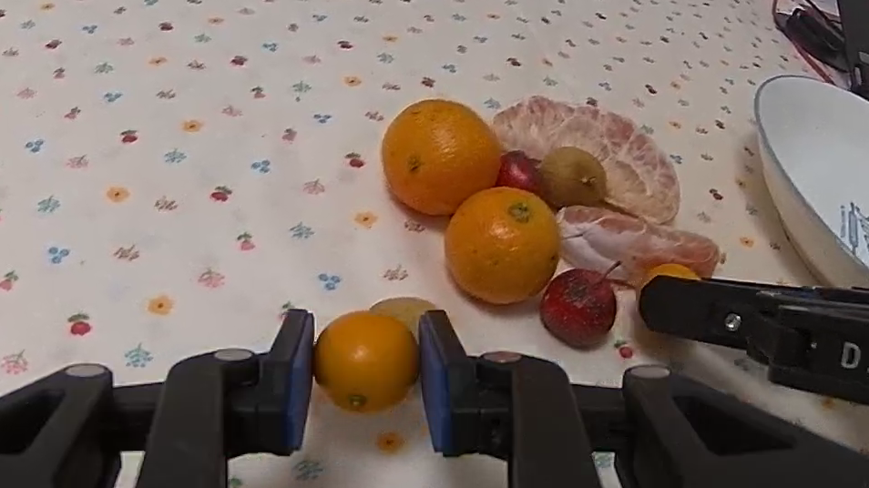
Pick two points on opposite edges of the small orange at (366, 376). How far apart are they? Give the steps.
True size ≈ 2.2 cm
Edge pixels: (366, 311), (366, 412)
Size in the image = 412 - 311 = 101 px
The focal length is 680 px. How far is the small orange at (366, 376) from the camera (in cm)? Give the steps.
Depth = focal length × true size / size in the image = 680 × 2.2 / 101 = 14.8 cm
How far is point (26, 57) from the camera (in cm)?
27.7
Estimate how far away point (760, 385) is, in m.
0.213
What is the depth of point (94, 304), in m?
0.192
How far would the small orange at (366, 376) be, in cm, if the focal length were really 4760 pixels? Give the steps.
Depth = focal length × true size / size in the image = 4760 × 2.2 / 101 = 103.7 cm
